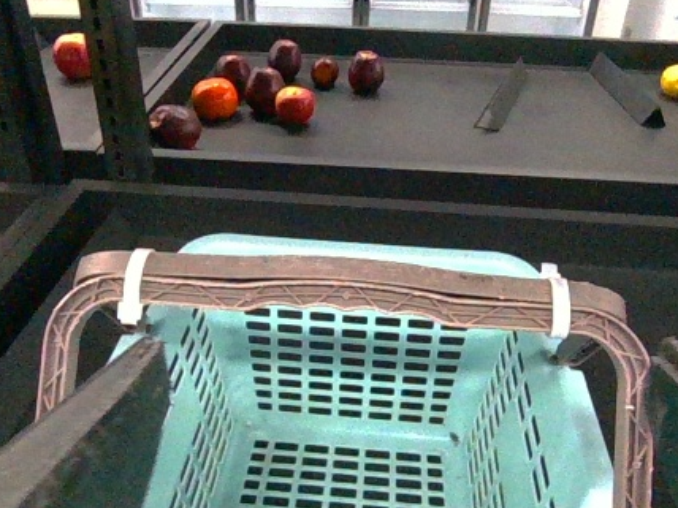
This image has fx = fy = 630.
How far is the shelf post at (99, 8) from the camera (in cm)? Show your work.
True size ≈ 5.9 cm
Opposite edges: (81, 12), (130, 4)
Apparent size = sqrt((130 - 81)^2 + (12 - 4)^2) = 50 px
Distance from the camera = focal length * true size / apparent size = 630 * 5.9 / 50 = 74.3 cm
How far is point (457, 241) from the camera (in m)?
0.82
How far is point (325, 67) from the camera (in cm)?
134.8
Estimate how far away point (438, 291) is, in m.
0.29
